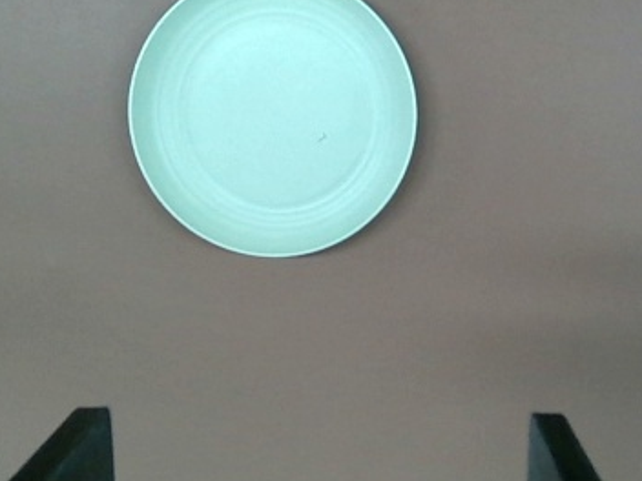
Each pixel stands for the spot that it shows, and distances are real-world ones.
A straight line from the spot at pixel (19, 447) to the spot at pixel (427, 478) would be 364 mm long.
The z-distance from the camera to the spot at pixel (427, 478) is 636 mm.
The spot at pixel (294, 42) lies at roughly 558 mm from the camera.
